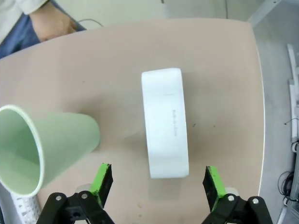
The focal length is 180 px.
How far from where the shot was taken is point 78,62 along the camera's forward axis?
0.947 ft

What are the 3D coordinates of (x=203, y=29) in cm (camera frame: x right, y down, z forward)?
(8.6, -12.9, 24.8)

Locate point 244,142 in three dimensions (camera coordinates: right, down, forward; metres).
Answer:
(0.143, 0.044, 0.235)

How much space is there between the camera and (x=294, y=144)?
97.8cm

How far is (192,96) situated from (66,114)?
0.579ft

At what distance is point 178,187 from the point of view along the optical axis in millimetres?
256

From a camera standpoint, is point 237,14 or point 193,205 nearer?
point 193,205

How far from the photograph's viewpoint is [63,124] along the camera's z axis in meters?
0.174

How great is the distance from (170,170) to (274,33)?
54.49 inches

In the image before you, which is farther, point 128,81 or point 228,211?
point 128,81

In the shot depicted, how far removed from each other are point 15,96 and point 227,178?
18.12 inches

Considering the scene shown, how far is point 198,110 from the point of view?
251 millimetres

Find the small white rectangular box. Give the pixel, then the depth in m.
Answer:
[165, 128], 0.199 m

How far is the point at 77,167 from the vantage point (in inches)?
11.51

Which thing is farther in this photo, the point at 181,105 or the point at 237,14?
the point at 237,14

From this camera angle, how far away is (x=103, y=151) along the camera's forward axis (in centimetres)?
28.0

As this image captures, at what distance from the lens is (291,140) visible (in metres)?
1.003

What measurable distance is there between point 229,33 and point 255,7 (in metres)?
1.160
